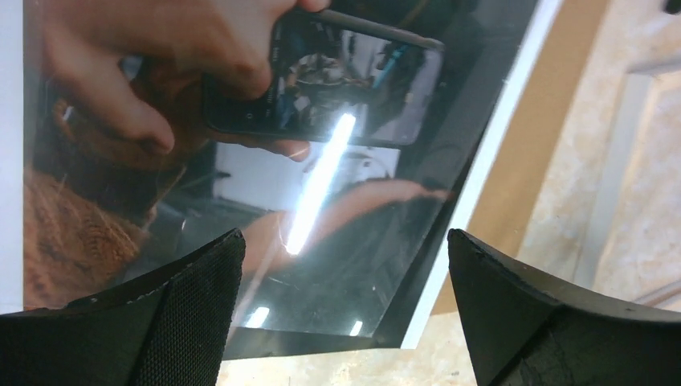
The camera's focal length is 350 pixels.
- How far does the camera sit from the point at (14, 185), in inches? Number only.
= 6.5
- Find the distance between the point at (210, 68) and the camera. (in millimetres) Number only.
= 175
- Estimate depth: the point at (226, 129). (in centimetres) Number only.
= 18.9
